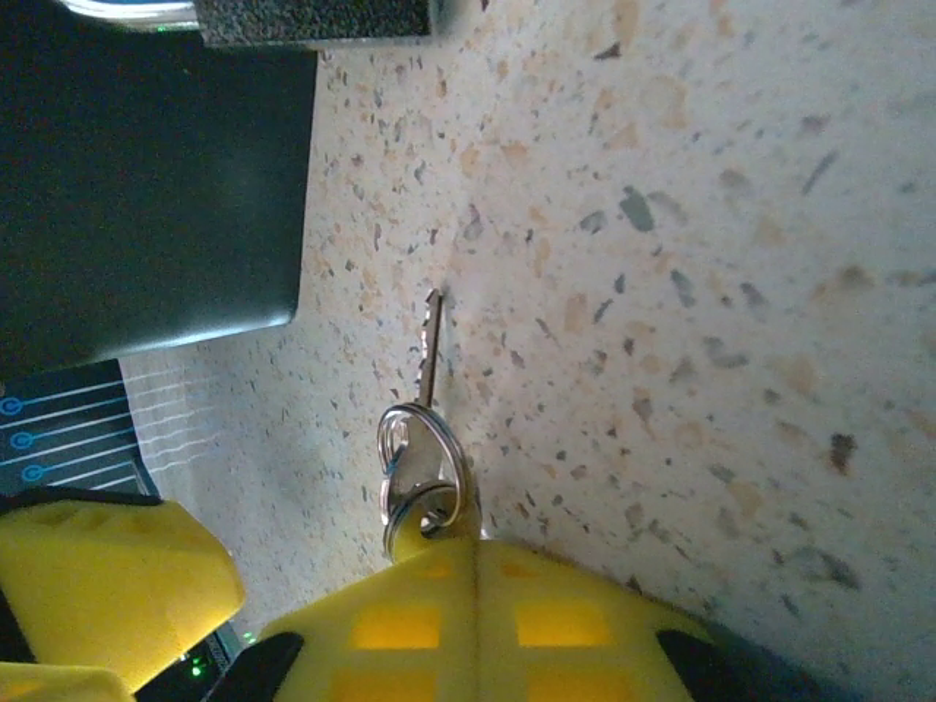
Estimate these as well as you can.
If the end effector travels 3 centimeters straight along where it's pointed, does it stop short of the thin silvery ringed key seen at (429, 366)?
No
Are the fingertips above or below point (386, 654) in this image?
Above
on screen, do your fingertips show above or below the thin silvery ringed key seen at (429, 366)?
Below
